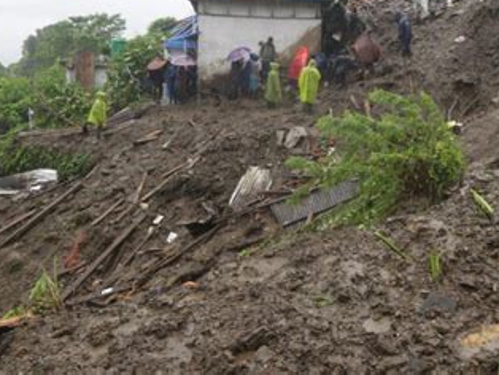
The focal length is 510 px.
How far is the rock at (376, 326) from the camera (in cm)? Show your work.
Edges: (362, 326), (391, 325)
Physical size ≈ 18.5 cm
Size in pixels = √((391 − 362)² + (326 − 325)²) = 29 px
Distance from the camera = focal length × physical size ÷ size in pixels = 510 × 18.5 ÷ 29 = 325.3 cm
